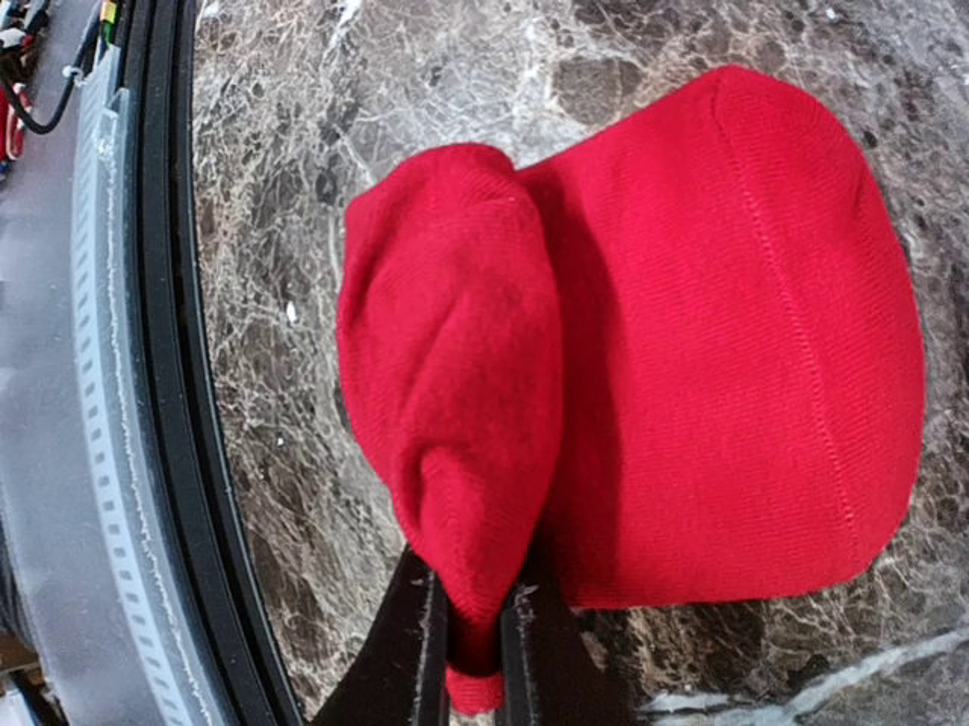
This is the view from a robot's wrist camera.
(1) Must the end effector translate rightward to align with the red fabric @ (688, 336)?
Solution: yes
